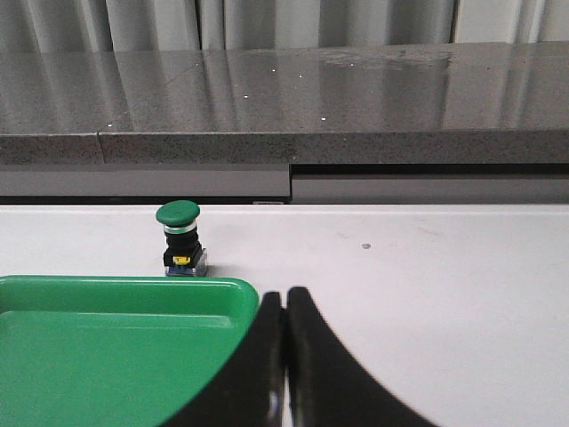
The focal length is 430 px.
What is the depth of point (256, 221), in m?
0.519
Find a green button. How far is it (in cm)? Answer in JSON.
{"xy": [180, 213], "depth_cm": 38.7}
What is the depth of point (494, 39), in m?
0.993
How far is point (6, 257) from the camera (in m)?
0.474
